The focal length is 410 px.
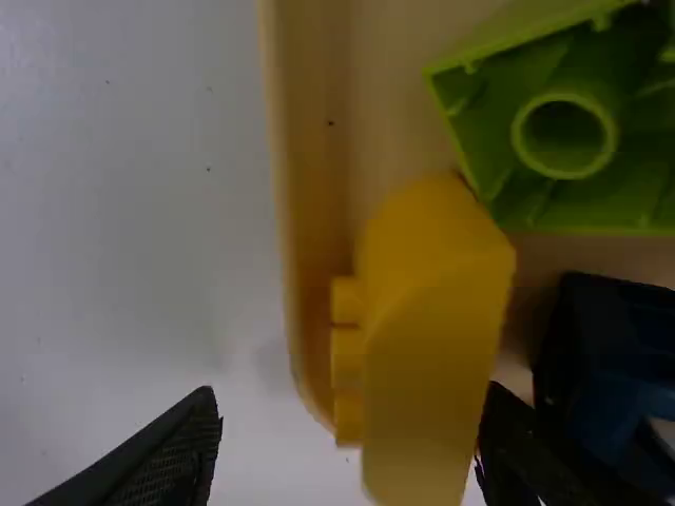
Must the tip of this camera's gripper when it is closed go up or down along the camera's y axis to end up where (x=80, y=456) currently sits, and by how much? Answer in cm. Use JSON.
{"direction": "down", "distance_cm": 2.6}

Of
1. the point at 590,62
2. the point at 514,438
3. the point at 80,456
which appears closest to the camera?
the point at 590,62

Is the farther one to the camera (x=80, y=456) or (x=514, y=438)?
(x=80, y=456)

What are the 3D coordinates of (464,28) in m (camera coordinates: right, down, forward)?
(0.019, -0.037, 0.067)

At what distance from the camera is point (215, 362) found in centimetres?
10.6

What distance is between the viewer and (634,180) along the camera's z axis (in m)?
0.058

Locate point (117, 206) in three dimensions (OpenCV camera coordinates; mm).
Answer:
(-47, -10, 83)

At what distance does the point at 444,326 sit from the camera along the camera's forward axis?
6.0cm

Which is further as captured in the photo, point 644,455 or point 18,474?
point 18,474

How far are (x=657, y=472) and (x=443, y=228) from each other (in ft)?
0.171

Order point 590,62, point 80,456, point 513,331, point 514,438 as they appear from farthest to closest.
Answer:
point 80,456 → point 513,331 → point 514,438 → point 590,62

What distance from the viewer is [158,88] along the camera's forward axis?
0.238 feet

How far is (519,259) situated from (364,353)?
46 mm

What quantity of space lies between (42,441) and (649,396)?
14.9 centimetres

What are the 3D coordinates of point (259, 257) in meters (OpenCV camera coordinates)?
(-0.019, 0.000, 0.090)

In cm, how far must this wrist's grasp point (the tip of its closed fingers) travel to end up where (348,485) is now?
5.8

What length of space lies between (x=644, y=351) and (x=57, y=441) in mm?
148

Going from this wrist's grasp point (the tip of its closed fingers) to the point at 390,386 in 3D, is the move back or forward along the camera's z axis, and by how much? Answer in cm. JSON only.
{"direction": "back", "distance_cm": 2.8}

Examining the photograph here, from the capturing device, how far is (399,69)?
6.9 centimetres

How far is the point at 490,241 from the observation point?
2.24 inches

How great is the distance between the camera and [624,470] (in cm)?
6.8

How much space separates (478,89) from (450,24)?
1.3cm

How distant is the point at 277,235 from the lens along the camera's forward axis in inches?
3.44

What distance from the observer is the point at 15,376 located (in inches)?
4.15

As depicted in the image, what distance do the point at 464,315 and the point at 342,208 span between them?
33 mm

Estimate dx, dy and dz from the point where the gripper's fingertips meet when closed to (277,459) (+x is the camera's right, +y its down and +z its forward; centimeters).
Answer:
(-2.2, 2.8, 3.2)
